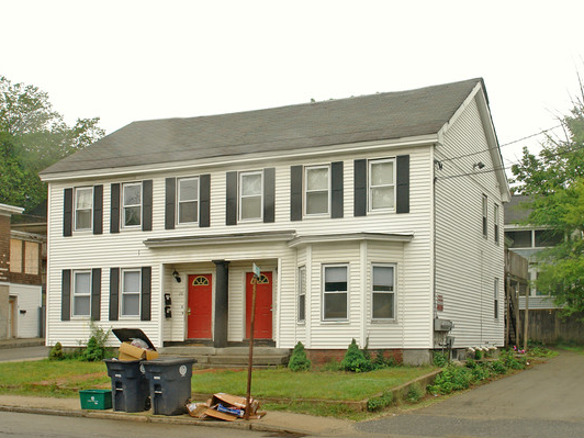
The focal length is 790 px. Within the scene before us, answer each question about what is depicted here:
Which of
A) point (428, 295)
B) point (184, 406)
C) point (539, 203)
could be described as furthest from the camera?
point (539, 203)

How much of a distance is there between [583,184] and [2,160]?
125 ft

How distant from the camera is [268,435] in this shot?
12362 millimetres

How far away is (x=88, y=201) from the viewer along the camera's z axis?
2580 centimetres

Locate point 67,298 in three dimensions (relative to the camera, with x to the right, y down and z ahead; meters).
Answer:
(-7.25, 2.55, 25.56)

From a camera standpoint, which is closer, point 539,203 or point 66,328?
point 66,328

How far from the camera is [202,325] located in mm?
24069

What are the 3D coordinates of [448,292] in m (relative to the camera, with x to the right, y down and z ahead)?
(4.31, 2.03, 21.94)

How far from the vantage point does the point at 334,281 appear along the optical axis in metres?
21.2

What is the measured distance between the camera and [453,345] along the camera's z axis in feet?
73.7

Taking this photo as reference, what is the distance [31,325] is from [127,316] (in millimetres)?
19534

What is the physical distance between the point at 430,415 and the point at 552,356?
15817mm

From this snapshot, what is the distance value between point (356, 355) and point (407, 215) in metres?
3.94

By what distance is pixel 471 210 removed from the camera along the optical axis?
2452cm

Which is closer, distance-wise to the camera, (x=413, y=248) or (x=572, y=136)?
(x=413, y=248)

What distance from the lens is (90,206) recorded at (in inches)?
1013

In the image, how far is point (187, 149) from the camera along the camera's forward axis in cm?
2480

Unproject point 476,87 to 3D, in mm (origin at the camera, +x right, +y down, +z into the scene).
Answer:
(5732, -4083, 24710)

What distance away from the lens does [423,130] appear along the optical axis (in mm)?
20738

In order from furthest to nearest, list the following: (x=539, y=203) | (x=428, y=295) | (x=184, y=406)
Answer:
(x=539, y=203) > (x=428, y=295) > (x=184, y=406)

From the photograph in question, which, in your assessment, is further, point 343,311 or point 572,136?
point 572,136

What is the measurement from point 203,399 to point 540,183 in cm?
2707

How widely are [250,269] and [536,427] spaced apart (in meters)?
12.0
